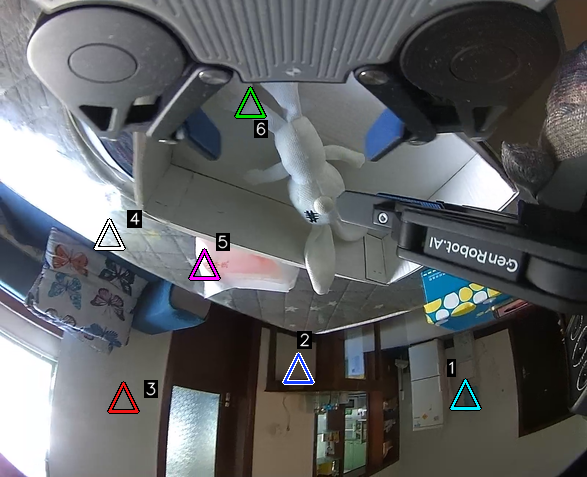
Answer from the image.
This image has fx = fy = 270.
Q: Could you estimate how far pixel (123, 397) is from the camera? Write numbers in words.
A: one hundred twenty-two centimetres
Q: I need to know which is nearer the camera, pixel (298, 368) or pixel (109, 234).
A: pixel (109, 234)
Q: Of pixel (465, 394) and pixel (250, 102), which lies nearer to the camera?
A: pixel (250, 102)
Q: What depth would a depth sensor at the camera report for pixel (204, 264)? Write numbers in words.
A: thirty centimetres
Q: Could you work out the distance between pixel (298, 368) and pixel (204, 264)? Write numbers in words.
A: two hundred fifty-nine centimetres
